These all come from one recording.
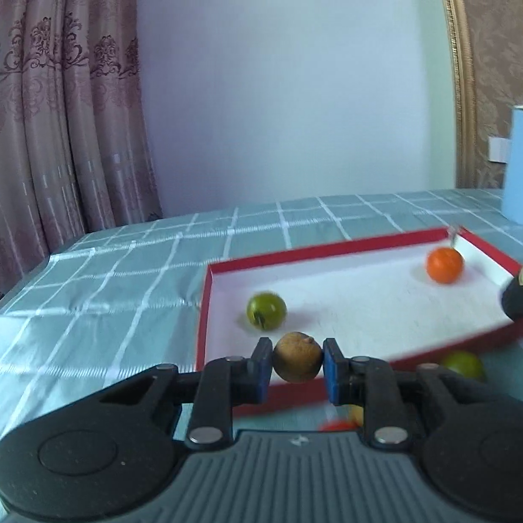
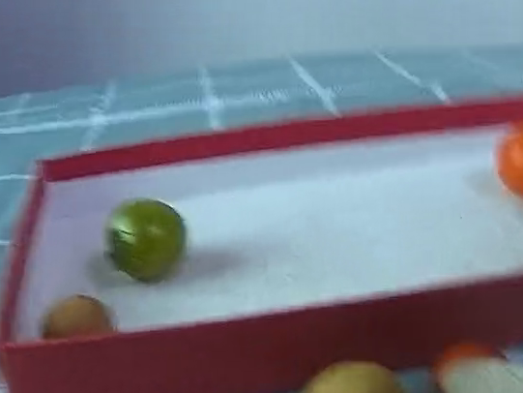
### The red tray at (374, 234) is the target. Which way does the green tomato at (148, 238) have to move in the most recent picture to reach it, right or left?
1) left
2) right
2)

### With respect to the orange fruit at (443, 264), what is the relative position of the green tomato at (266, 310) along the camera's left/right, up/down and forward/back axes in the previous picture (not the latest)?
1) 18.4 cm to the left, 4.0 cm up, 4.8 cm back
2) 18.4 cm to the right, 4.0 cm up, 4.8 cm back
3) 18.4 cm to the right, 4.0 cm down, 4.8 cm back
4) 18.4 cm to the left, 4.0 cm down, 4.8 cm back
4)

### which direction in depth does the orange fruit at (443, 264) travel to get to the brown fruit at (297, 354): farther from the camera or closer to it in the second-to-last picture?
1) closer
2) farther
1)

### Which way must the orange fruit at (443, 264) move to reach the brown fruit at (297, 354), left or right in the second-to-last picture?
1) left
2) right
1)

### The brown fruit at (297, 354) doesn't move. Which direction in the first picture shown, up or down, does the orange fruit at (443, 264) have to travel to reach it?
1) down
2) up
1)

